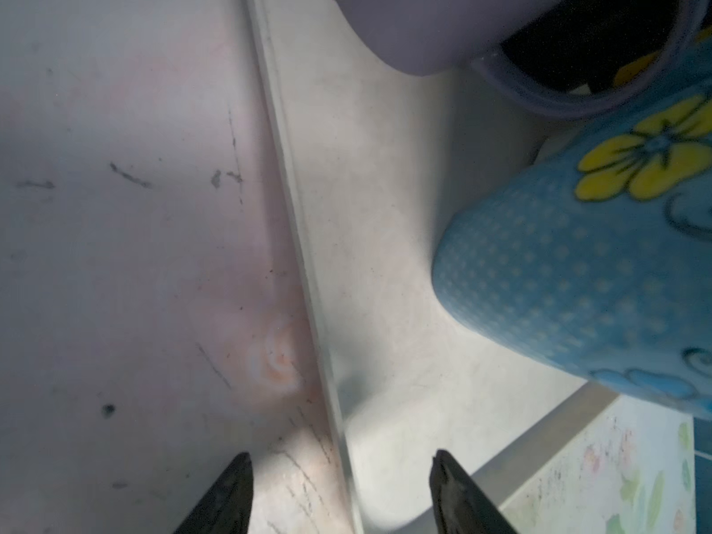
Q: What's the distance to the spot at (440,159) from the camera position?
A: 29.2 centimetres
B: 13.4 centimetres
C: 63.8 centimetres
A: B
Q: What's the distance to the spot at (420,402) from the camera position?
A: 1.9 centimetres
B: 6.7 centimetres
C: 12.6 centimetres
D: 3.5 centimetres
A: C
Q: What's the distance to the spot at (649,328) from the camera position?
A: 6.5 centimetres
B: 14.0 centimetres
C: 30.4 centimetres
A: A
